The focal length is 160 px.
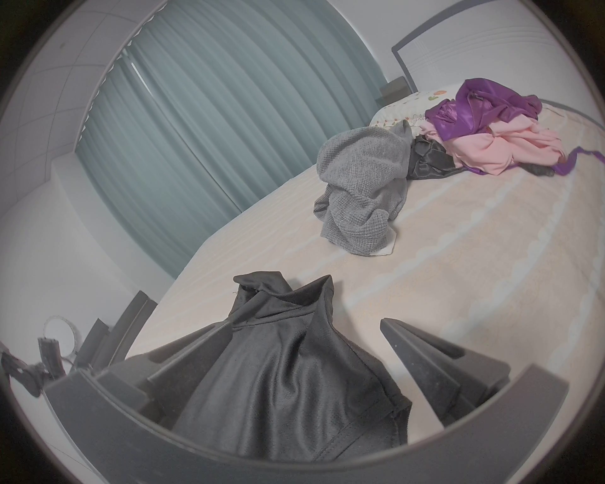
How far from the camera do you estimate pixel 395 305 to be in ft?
0.411

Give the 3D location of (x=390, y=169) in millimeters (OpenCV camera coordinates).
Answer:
(126, -104, 205)

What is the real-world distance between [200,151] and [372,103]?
1524mm

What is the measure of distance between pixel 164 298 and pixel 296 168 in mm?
1324

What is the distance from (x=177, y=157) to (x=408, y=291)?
1818 millimetres

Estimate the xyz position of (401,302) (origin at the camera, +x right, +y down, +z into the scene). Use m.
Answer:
(0.086, 0.053, 0.124)

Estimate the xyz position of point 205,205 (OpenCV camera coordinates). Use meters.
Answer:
(-0.950, -0.359, 1.442)

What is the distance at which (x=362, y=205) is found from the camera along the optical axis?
175 millimetres

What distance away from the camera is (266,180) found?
1.347m

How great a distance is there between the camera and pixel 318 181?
56.7cm

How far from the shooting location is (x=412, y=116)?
0.458 m

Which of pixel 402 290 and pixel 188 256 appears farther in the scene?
pixel 188 256

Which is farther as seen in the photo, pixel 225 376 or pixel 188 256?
pixel 188 256

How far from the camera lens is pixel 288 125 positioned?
1105mm

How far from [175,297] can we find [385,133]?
2.838 feet

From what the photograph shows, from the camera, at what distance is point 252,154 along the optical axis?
121.9 centimetres

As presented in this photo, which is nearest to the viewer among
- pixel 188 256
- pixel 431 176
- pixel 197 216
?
pixel 431 176

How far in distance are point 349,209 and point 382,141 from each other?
0.145m

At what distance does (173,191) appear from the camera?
133.2 centimetres

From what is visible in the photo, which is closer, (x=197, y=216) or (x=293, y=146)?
(x=293, y=146)

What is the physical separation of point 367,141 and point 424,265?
199mm

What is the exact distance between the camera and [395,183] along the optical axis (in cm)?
21.8

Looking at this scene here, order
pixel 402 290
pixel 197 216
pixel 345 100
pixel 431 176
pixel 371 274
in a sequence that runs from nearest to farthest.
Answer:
pixel 402 290 → pixel 371 274 → pixel 431 176 → pixel 345 100 → pixel 197 216
